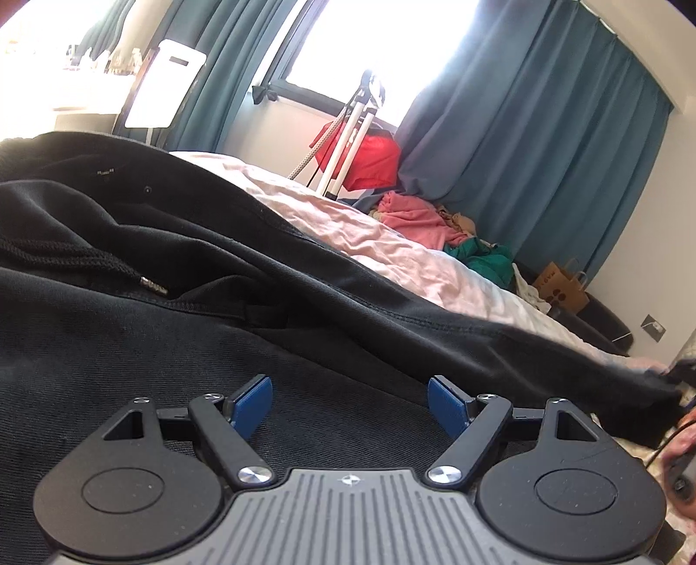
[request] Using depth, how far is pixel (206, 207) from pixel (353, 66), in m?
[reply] 1.68 m
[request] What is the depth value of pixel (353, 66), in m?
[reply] 1.42 m
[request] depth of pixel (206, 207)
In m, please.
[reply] 0.27 m
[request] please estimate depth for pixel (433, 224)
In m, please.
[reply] 1.43 m
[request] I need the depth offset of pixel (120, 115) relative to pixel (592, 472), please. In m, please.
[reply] 0.71 m
